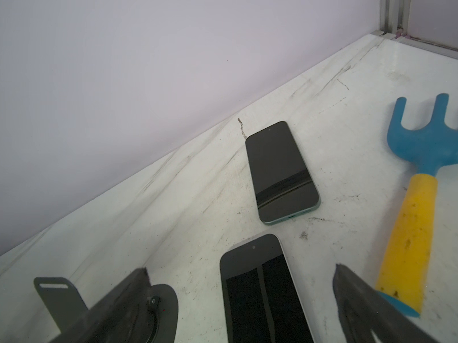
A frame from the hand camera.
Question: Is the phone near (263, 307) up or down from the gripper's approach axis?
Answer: down

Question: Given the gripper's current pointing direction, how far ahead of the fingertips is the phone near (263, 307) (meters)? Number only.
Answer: 0.038

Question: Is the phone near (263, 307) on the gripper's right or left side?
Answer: right

